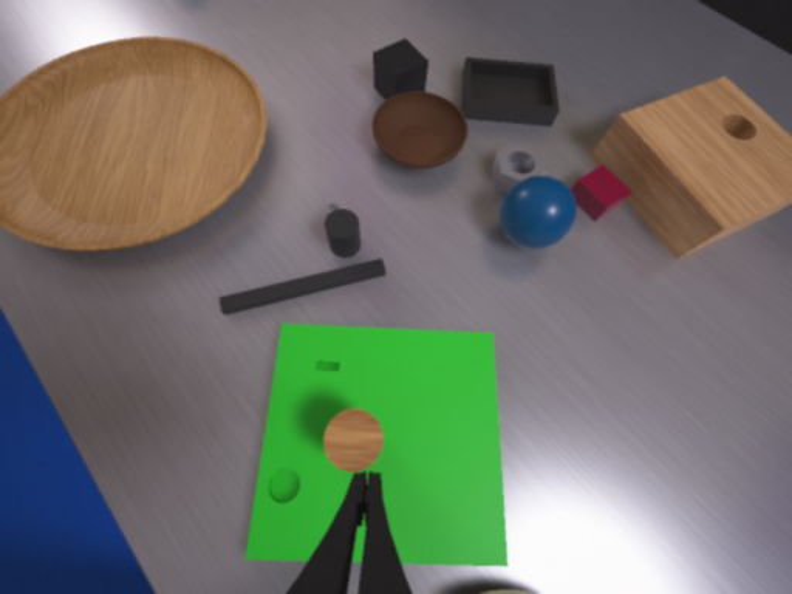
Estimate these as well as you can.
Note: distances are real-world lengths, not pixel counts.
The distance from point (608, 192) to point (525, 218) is 10.0 centimetres.
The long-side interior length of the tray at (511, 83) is 7.8 centimetres.
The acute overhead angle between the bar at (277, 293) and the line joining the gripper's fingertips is 16°.
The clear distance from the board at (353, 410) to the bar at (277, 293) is 2.1 centimetres.
